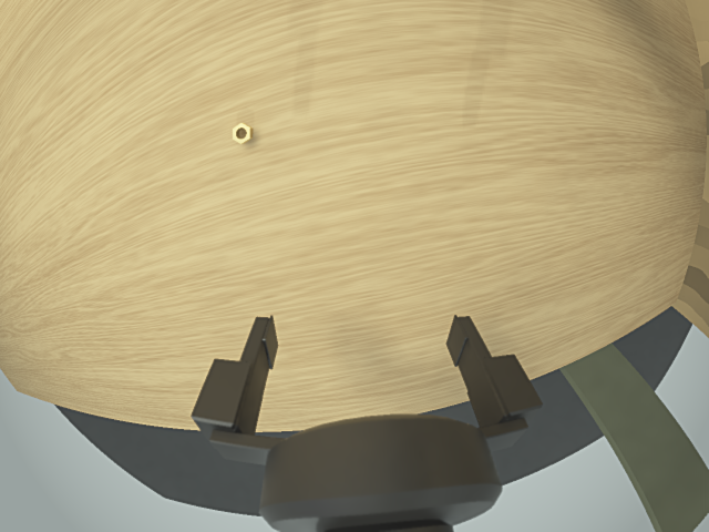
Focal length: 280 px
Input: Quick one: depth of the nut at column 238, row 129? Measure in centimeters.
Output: Its depth is about 16.5 cm.
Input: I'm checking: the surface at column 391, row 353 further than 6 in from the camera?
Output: yep
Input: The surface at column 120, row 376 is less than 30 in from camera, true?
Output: yep
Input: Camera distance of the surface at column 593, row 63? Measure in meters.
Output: Roughly 0.140 m from the viewpoint.
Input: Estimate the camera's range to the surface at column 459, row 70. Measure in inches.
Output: Approximately 6.1 in.
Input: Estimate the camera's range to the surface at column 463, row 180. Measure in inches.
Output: Close to 7.6 in.
